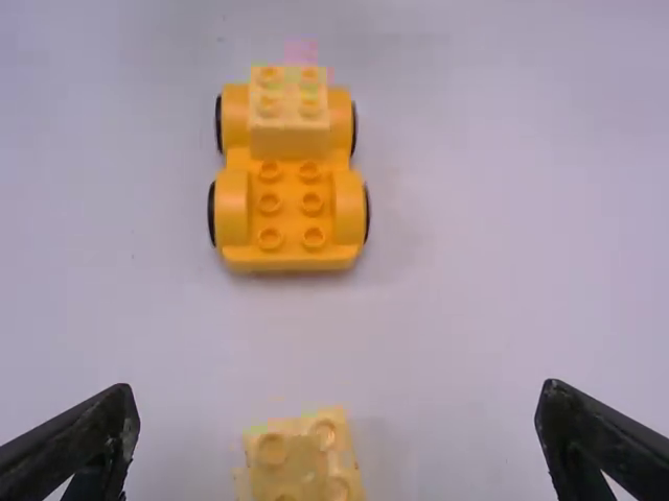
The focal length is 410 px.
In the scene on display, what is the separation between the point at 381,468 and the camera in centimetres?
14.1

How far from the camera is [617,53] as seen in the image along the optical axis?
275 mm

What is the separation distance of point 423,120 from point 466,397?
0.14 metres

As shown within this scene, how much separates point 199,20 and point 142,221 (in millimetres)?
140

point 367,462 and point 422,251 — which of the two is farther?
point 422,251

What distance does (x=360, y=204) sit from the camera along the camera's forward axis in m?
0.15

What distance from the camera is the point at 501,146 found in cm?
22.0

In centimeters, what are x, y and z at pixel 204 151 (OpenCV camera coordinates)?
(-6.2, -4.9, 19.4)

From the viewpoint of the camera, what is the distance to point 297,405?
0.15 metres

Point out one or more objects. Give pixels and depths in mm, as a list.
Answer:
- orange-yellow wheeled chassis [291, 214]: 159 mm

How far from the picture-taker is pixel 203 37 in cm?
23.2

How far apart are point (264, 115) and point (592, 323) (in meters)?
0.16

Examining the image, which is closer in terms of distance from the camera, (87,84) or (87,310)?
(87,310)

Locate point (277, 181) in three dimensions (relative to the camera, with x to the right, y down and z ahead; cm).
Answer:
(-2.4, -3.0, 16.6)

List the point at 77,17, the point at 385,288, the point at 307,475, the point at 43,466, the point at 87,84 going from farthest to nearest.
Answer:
the point at 77,17, the point at 87,84, the point at 385,288, the point at 307,475, the point at 43,466

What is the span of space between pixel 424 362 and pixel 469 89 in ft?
0.55

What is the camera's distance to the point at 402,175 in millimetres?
202

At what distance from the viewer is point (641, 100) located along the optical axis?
0.26 metres
